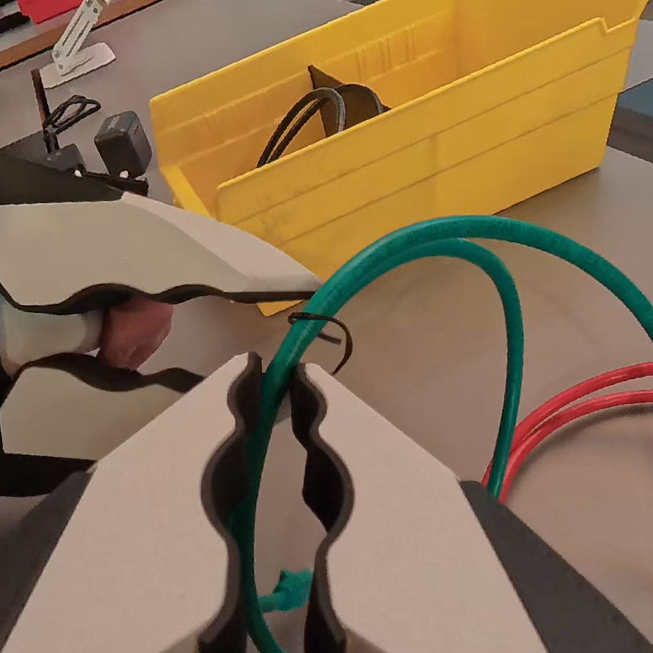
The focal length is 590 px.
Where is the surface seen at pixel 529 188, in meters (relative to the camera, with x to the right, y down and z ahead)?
(0.138, -0.090, 0.443)

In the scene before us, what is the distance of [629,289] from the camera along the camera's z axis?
0.642 ft

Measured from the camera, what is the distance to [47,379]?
15.7 centimetres

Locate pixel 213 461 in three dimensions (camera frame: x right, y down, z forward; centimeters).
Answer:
(-1.9, 2.3, 9.4)

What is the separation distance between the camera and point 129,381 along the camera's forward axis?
0.159m

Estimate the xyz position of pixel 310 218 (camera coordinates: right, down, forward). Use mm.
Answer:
(-12, -62, 376)

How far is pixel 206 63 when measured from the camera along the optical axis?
1093mm

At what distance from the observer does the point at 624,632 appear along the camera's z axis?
0.069 metres

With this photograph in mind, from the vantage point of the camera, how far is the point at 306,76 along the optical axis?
53.7 cm

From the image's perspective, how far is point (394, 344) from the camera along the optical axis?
361mm

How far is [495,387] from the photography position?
1.040 ft

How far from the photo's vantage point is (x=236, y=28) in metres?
1.237
